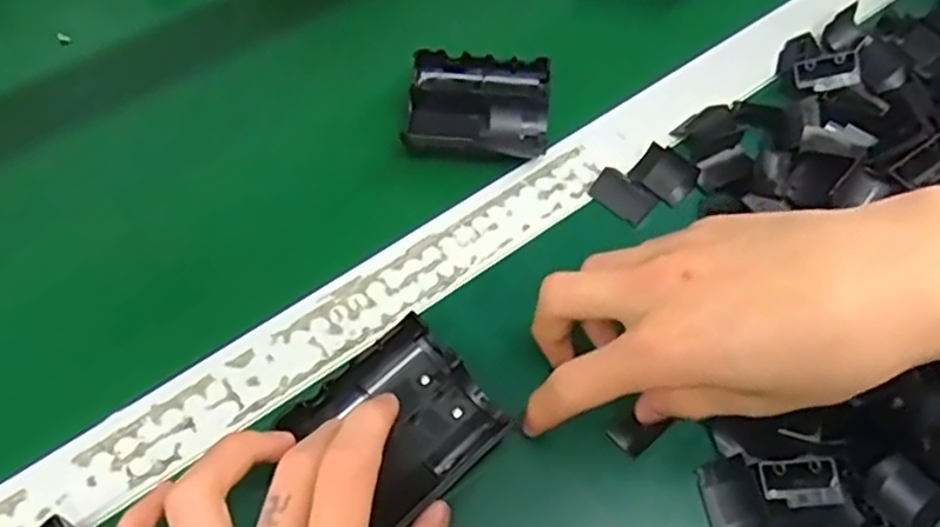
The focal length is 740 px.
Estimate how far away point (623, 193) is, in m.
0.400
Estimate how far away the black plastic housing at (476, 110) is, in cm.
41.9
